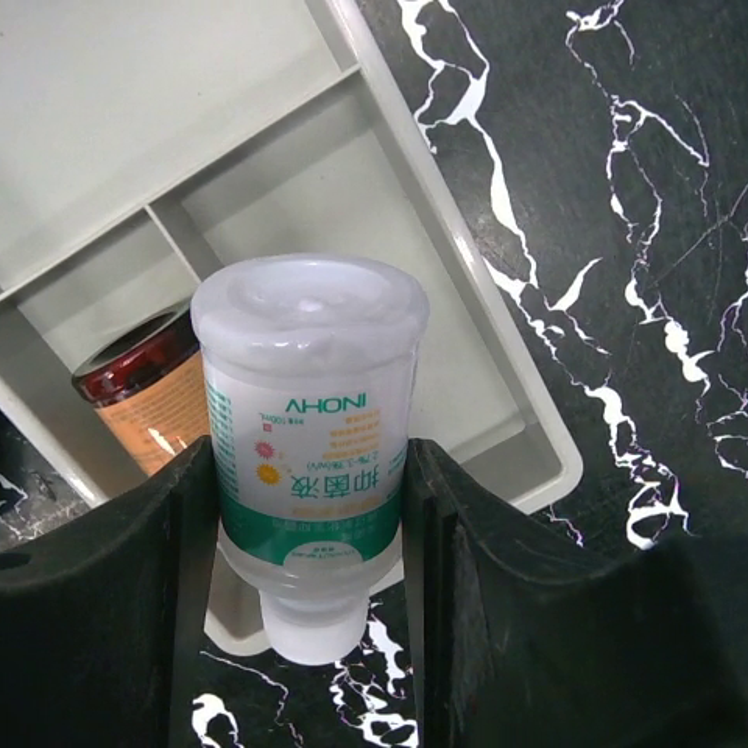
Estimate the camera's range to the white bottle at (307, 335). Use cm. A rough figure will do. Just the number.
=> 11
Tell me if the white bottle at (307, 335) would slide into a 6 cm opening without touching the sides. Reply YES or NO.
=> YES
